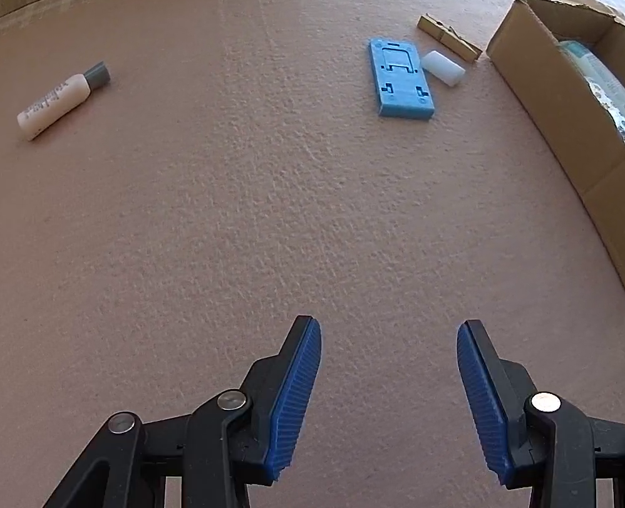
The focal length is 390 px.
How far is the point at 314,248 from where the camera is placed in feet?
0.644

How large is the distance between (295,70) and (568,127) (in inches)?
7.65

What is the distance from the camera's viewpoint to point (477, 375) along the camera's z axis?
0.293ft

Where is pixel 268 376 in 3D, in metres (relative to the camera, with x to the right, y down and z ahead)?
(-0.011, 0.029, 0.090)

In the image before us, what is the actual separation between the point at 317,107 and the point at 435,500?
9.16 inches

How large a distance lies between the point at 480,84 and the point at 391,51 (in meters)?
0.075

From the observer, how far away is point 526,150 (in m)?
0.237

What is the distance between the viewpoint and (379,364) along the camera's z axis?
7.01 inches

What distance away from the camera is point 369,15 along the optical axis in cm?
27.2

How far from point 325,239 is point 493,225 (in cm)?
10.2

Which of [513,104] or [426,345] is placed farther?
[513,104]

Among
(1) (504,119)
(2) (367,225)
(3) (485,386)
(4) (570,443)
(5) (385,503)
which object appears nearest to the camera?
(4) (570,443)

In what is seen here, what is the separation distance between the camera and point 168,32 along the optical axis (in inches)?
9.67

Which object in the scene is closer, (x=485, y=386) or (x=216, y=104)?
(x=485, y=386)

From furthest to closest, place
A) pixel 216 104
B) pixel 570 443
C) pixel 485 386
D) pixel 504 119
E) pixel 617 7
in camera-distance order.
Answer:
1. pixel 617 7
2. pixel 504 119
3. pixel 216 104
4. pixel 485 386
5. pixel 570 443

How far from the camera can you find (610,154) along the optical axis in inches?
7.23

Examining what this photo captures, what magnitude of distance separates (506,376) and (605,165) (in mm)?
198

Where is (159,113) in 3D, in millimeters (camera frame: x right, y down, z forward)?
(-99, -84, 217)

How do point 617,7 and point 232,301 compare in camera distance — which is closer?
point 232,301

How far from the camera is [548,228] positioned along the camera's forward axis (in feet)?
0.703

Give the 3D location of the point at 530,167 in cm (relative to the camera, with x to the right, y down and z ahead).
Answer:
(15.0, -5.9, 23.1)

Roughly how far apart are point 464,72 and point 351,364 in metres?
0.232

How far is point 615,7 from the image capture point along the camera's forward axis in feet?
1.339
